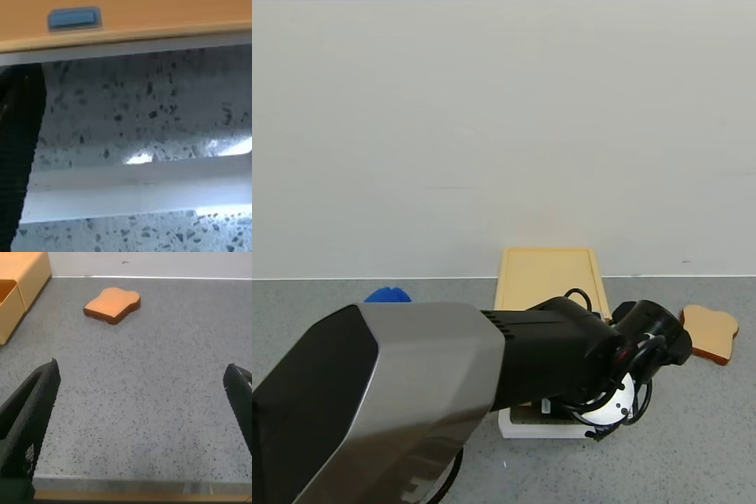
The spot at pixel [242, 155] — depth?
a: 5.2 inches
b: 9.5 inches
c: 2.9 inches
a
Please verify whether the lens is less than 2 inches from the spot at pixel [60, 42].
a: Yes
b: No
b
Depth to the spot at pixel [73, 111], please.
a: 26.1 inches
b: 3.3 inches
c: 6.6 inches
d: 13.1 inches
c
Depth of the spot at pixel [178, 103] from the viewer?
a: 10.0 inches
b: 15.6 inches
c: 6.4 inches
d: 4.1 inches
c
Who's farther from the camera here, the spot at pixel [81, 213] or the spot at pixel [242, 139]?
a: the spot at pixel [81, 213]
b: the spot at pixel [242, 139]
b
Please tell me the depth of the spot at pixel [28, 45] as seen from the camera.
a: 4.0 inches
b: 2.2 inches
a
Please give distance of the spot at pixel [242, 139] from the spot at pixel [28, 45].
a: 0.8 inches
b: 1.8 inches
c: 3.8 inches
c
